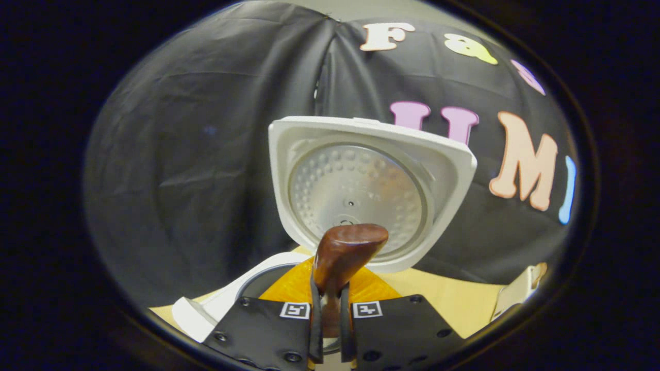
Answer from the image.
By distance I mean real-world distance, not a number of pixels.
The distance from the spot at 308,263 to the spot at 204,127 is 26.9 in.
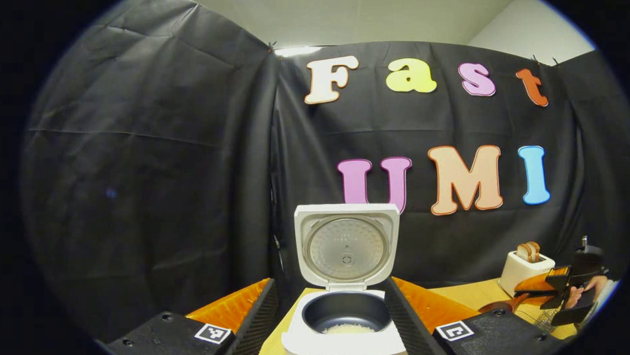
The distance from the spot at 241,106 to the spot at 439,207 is 34.2 in.
